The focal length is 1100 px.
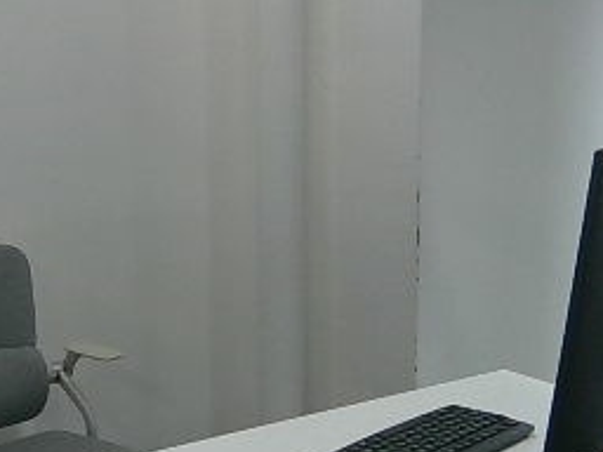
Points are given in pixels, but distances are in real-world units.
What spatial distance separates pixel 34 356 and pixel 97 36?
0.817 m

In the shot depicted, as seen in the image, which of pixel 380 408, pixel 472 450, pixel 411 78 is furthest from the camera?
pixel 411 78

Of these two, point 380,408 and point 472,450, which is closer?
point 472,450

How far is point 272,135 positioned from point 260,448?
4.234 feet

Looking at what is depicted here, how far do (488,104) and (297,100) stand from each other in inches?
18.21

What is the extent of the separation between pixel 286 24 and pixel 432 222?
1.979ft

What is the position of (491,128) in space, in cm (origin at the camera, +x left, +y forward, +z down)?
(-44.4, 259.8, -22.9)

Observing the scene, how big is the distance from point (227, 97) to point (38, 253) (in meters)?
0.629

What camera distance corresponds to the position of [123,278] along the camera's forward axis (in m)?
2.837

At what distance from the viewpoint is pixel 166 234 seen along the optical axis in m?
2.897

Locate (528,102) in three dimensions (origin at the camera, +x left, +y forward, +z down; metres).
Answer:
(-0.543, 2.658, -0.296)

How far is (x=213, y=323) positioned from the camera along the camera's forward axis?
2992mm

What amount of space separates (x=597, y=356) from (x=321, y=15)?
1742 mm

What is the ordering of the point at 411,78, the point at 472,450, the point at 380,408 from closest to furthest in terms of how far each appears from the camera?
the point at 472,450
the point at 380,408
the point at 411,78

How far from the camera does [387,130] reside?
8.304 feet

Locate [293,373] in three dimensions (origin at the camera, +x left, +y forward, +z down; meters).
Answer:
(0.022, 2.826, 0.381)

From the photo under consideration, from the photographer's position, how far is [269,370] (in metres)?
2.791

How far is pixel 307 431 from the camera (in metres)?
1.572

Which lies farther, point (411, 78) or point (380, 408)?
point (411, 78)

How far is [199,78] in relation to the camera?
2.904 m

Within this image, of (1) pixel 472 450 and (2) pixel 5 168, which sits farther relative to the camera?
(2) pixel 5 168

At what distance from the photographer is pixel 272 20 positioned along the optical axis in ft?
8.686

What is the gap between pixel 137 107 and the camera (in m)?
2.812
